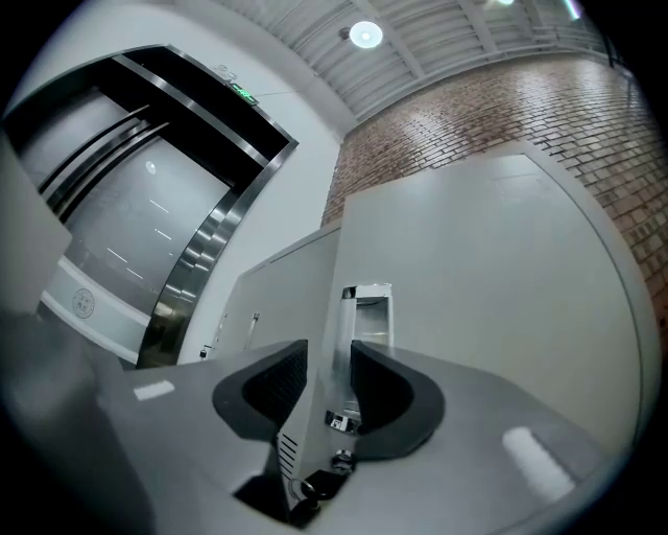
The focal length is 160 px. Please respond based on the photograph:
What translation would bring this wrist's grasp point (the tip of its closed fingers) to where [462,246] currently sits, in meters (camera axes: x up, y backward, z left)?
(0.071, -0.018, -0.130)

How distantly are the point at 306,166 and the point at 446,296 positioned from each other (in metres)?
1.664

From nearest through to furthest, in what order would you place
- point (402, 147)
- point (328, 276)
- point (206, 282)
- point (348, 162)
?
point (328, 276) < point (206, 282) < point (402, 147) < point (348, 162)

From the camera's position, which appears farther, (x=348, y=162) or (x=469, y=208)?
(x=348, y=162)

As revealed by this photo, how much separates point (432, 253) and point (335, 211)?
118.8cm

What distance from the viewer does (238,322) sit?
38.9 centimetres

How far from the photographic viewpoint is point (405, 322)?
0.429 feet

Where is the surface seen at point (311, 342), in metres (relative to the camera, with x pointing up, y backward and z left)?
(-0.100, -0.191, 0.028)

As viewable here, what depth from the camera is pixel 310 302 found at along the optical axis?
0.231m

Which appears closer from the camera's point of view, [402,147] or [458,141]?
[458,141]

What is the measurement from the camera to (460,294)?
109mm

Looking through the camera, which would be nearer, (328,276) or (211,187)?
(328,276)

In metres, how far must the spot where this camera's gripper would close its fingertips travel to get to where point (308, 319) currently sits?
0.116

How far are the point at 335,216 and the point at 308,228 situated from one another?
0.767 feet

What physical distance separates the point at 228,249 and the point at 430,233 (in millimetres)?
787

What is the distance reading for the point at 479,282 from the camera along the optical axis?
10.1 centimetres

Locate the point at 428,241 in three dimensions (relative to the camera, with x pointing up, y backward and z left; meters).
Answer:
(0.025, -0.151, -0.101)

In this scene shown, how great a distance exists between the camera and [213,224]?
79.9 centimetres

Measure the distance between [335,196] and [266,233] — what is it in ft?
2.669

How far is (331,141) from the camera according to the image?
2.166 metres

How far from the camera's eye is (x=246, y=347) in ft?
0.961

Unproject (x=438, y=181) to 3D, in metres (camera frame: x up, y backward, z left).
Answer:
(0.115, -0.177, -0.145)

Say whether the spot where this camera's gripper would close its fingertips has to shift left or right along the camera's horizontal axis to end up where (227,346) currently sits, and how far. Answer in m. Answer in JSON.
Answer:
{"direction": "left", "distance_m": 0.296}

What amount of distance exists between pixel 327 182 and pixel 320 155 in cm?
47.6

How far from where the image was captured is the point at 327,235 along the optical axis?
0.987 ft

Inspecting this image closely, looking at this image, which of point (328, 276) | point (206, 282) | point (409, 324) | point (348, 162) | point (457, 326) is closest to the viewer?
point (457, 326)

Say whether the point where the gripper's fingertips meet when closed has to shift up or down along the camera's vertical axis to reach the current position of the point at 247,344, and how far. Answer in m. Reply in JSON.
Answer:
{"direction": "down", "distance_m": 0.118}
